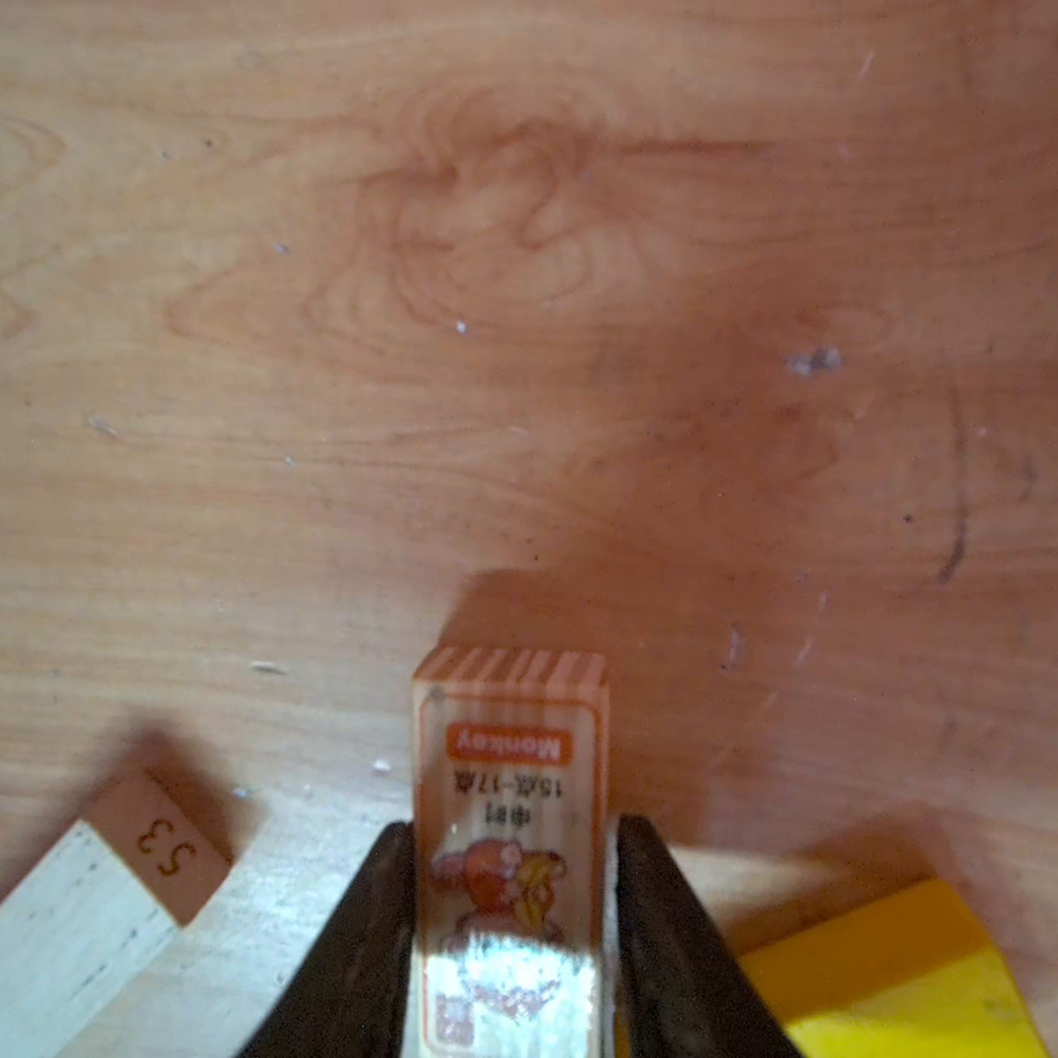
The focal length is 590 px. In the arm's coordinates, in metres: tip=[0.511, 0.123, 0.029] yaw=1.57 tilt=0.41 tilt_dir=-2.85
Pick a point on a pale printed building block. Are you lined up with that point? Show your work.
Pale printed building block: pixel (509, 778)
Going straight down, the gripper lands at: (522, 853)
Error right in the picture ≈ -0.001 m
Error up in the picture ≈ 0.015 m
Picture right, in the arm's axes = (cos(yaw), sin(yaw)) = (cos(1.57), sin(1.57)) = (0.001, 1.000)
Picture up, in the arm's axes = (-sin(yaw), cos(yaw)) = (-1.000, 0.001)
Move = error right * picture right + error up * picture up = -0.001 * (0.001, 1.000) + 0.015 * (-1.000, 0.001) = (-0.015, -0.001) m
Target = tip + move = (0.511, 0.123) + (-0.015, -0.001) = (0.496, 0.122) m
Distance to move = sqrt((-0.015)^2 + (-0.001)^2) = 0.015 m
Lined up (within 0.02 m)? 0.015 < 0.02, so yes
